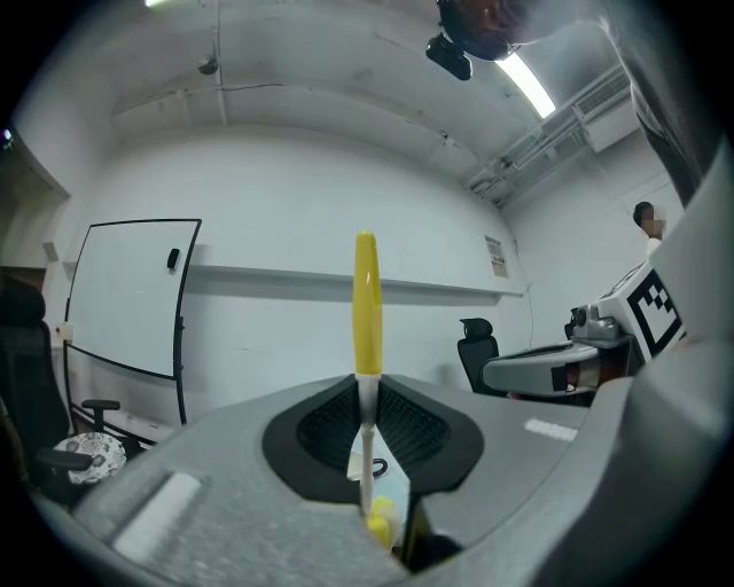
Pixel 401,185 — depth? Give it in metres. 1.770 metres
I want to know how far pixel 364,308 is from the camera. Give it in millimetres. 91 millimetres
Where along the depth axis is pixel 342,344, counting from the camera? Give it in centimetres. 129.0 centimetres
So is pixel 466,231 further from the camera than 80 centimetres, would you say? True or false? true
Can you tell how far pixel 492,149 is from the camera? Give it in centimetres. 172.0 centimetres
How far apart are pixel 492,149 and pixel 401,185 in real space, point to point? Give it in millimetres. 1596 millimetres
